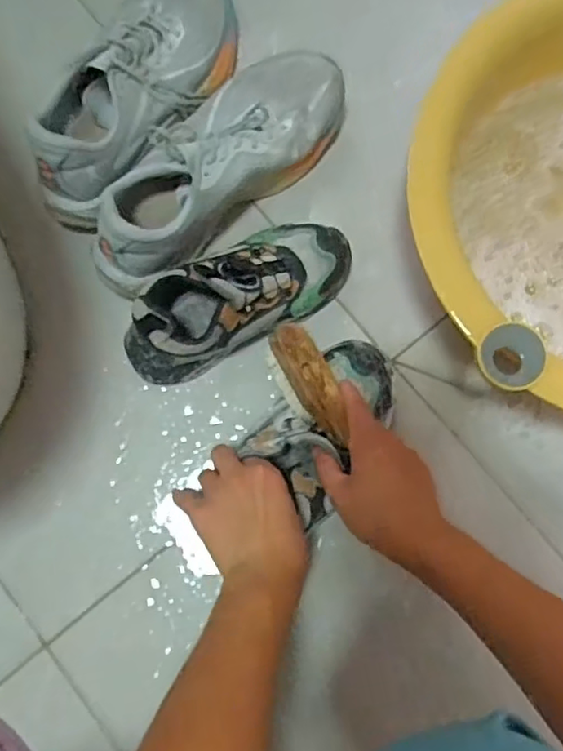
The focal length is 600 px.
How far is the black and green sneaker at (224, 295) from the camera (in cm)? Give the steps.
Edge pixels: (126, 354), (346, 237)
Physical size across the view ~ 22.4 cm
Size in pixels = sqrt((346 - 126)**2 + (354 - 237)**2) = 249 px
Depth = focal length * physical size / size in pixels = 600 * 22.4 / 249 = 54.0 cm
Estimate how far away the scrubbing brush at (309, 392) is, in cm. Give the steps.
Edge pixels: (278, 326), (347, 446)
Physical size across the view ~ 11.4 cm
Size in pixels = sqrt((347 - 278)**2 + (446 - 326)**2) = 138 px
Depth = focal length * physical size / size in pixels = 600 * 11.4 / 138 = 49.6 cm
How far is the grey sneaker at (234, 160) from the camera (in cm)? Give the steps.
Edge pixels: (94, 265), (340, 69)
Physical size across the view ~ 29.3 cm
Size in pixels = sqrt((340 - 94)**2 + (265 - 69)**2) = 315 px
Depth = focal length * physical size / size in pixels = 600 * 29.3 / 315 = 55.8 cm
